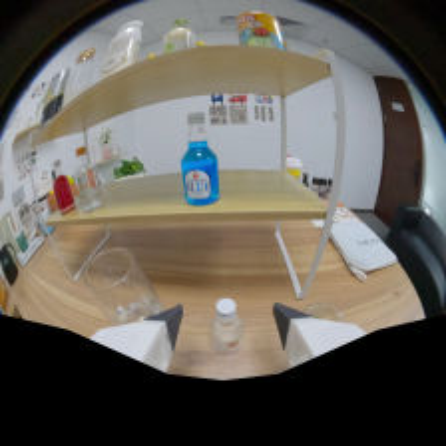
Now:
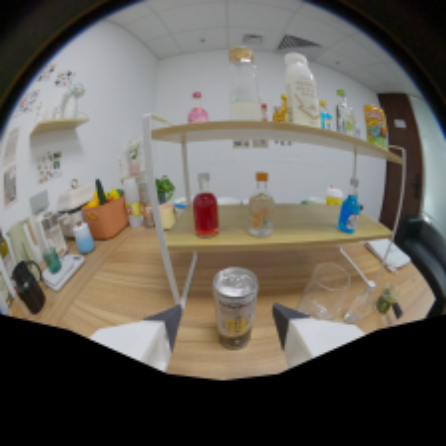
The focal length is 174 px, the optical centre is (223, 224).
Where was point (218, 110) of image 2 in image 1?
hidden
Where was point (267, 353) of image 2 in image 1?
hidden
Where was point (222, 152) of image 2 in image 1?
hidden
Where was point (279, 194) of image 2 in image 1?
hidden
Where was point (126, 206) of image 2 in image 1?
hidden
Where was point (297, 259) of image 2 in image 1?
[204, 241]
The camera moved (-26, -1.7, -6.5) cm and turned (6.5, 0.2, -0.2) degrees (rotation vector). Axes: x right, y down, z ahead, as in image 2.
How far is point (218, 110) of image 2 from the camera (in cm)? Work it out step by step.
In image 1: hidden, so can't triangulate
Depth ~ 168.4 cm
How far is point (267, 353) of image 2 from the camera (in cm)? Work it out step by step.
In image 1: hidden, so can't triangulate
Depth ~ 22.1 cm
